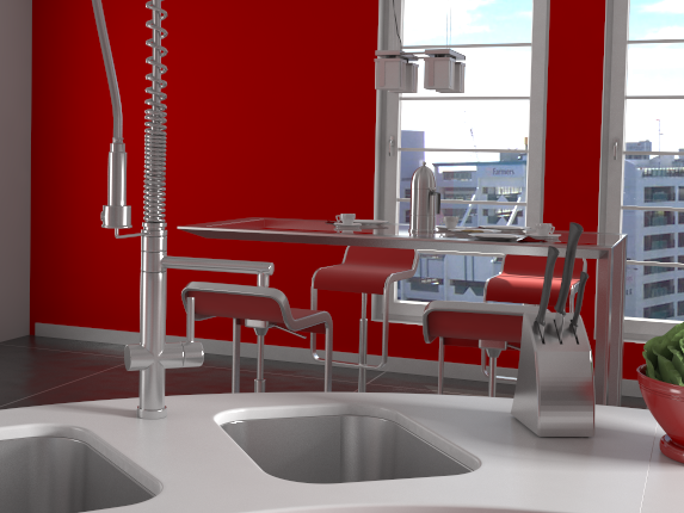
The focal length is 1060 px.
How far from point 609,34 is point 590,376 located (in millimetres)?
4785

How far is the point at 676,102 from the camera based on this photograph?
6011 mm

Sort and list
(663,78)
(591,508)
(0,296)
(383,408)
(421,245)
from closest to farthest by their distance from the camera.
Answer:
(591,508)
(383,408)
(421,245)
(663,78)
(0,296)

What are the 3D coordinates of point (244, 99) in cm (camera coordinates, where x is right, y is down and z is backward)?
(-62, -100, -669)

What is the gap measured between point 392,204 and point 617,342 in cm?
230

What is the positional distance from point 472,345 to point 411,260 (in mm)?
1675

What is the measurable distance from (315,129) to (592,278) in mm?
1860

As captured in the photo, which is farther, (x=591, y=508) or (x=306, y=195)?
(x=306, y=195)

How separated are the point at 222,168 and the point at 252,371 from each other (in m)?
1.34

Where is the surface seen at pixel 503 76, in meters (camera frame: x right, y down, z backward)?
(0.94, -1.06, -6.29)

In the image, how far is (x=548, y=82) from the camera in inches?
240

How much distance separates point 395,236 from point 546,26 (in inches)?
104

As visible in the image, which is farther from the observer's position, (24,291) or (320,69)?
(24,291)

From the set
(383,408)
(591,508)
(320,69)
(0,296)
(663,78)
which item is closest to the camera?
(591,508)

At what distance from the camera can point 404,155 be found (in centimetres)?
652

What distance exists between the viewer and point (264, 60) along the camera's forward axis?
6621 millimetres

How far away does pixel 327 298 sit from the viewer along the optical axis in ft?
21.7

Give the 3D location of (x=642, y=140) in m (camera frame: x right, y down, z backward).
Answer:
(1.68, -0.66, -6.08)

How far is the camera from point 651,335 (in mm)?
6166

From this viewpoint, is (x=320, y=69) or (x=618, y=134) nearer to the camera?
(x=618, y=134)

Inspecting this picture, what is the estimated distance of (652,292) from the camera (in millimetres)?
6141

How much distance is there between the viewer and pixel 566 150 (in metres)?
6.10

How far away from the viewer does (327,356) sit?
3.91m
